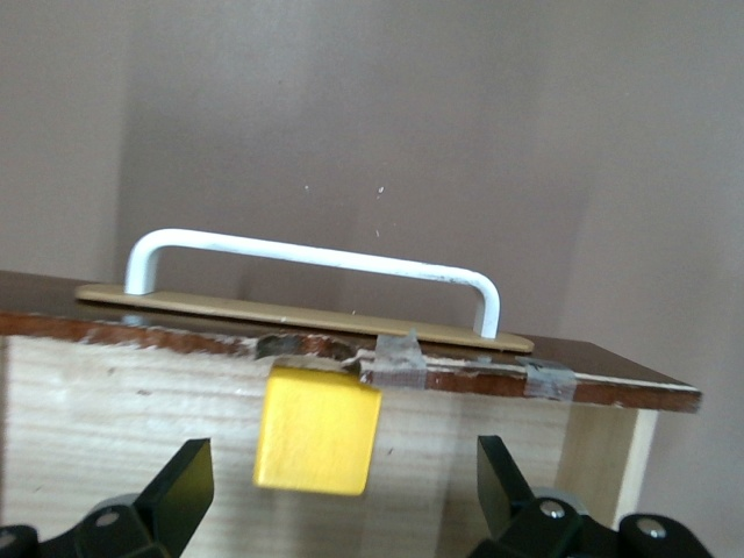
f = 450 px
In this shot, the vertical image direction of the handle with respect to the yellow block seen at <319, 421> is up.
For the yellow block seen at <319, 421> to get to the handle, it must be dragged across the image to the left.
